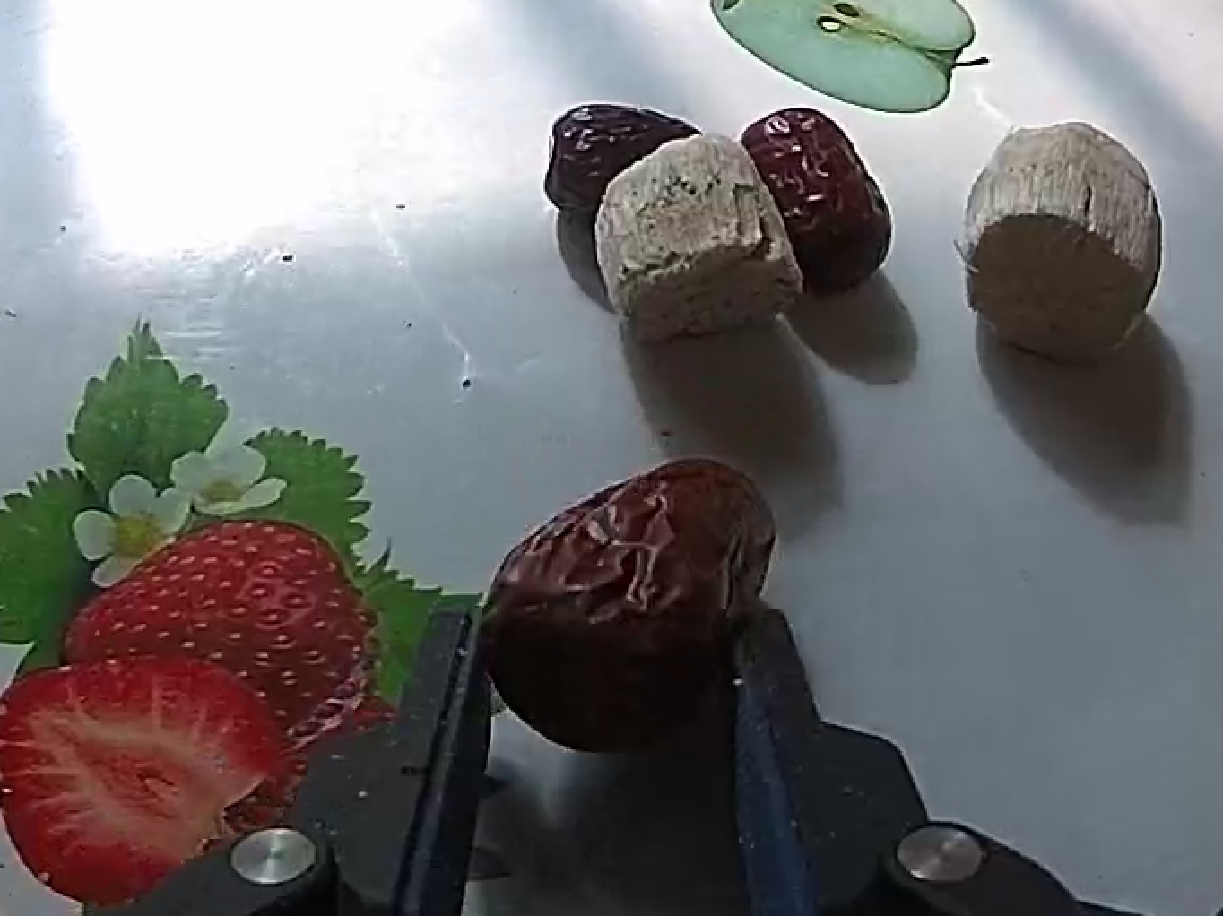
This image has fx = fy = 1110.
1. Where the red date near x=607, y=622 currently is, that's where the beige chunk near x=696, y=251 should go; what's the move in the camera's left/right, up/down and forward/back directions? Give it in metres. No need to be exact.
left 0.01 / down 0.04 / back 0.04
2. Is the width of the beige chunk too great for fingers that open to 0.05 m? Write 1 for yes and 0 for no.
0
